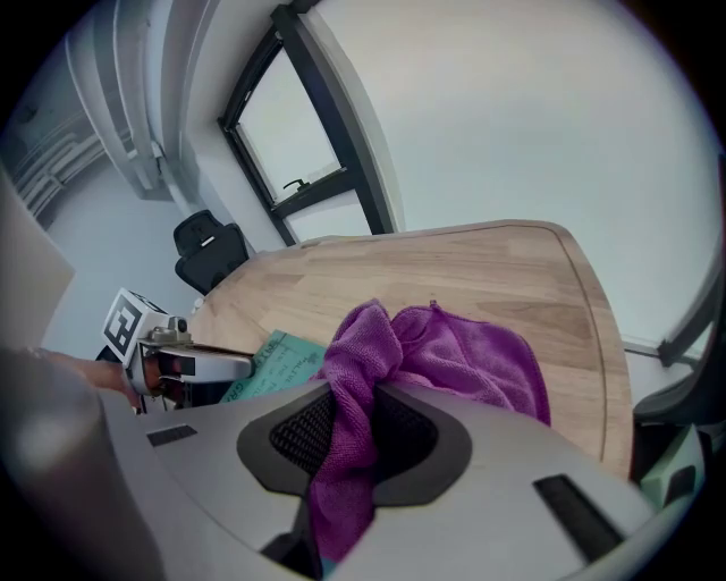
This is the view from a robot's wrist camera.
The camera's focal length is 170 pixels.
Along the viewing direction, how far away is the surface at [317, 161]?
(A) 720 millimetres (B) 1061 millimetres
A
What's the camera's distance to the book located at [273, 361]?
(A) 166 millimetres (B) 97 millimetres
A
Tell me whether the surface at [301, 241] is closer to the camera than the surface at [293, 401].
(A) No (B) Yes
A
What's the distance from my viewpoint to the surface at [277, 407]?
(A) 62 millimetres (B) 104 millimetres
A
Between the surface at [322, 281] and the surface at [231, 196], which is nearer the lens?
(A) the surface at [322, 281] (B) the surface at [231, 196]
A
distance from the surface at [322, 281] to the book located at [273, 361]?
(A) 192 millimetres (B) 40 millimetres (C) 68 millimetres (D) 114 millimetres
A
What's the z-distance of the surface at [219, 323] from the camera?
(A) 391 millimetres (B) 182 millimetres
A
